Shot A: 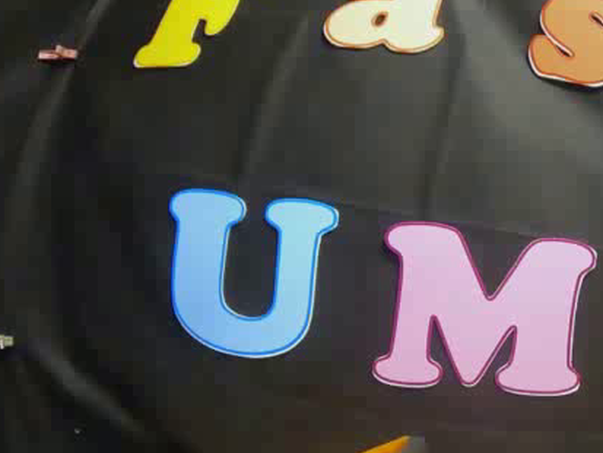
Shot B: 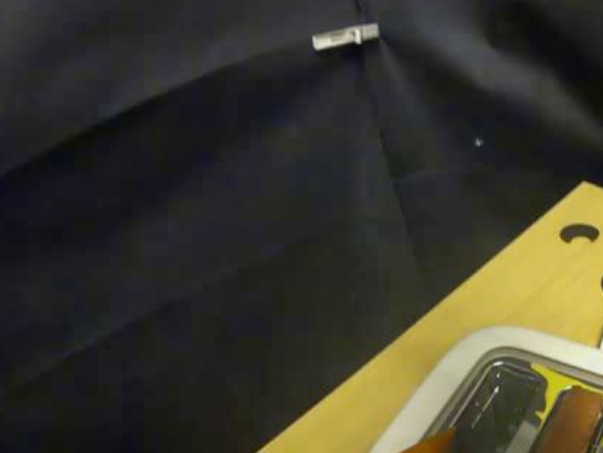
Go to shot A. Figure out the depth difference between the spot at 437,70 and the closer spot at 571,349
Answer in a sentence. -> The camera's distance to the spot at 437,70 is greater than its distance to the spot at 571,349 by 4.9 inches.
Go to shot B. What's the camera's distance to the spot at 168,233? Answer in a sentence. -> The distance between the lens and the spot at 168,233 is 27.6 inches.
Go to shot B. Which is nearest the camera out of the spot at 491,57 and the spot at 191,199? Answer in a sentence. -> The nearer to the camera, of the spot at 491,57 and the spot at 191,199, is the spot at 491,57.
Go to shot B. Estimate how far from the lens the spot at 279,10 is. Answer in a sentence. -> The photo places the spot at 279,10 at a depth of 24.3 inches.
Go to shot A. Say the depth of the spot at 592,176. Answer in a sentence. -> The range from the camera to the spot at 592,176 is 27.8 inches.
